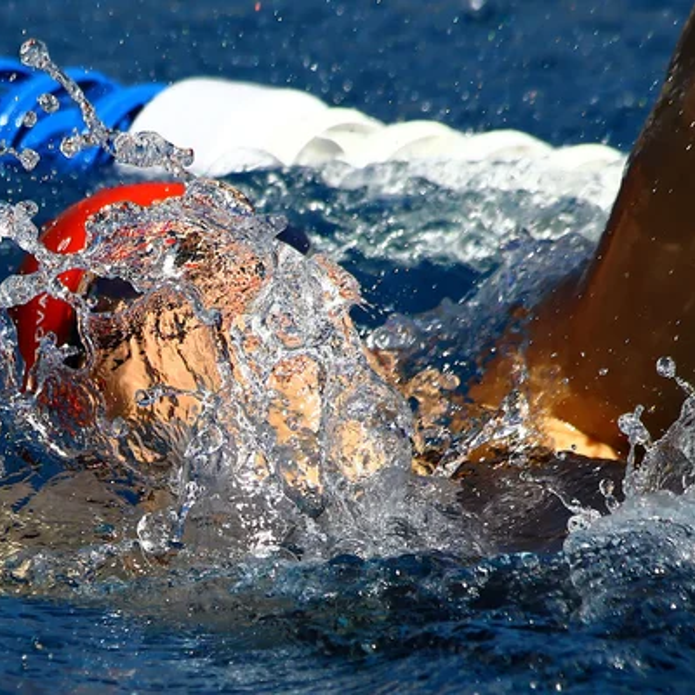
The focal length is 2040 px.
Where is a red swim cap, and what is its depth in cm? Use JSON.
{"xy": [72, 278], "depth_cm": 112.0}
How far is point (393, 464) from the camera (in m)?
1.11
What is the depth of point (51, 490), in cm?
109.5
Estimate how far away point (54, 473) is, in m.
1.11
